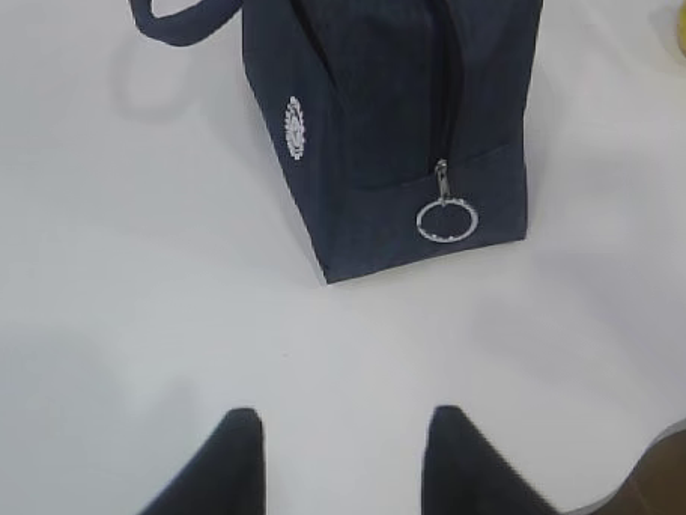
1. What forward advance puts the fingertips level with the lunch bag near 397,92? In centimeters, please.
22.5 cm
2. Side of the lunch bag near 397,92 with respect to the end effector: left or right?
right
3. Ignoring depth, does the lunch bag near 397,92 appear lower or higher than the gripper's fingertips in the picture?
higher
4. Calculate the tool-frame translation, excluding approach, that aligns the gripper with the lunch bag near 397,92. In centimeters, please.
right: 2.6 cm, up: 3.1 cm
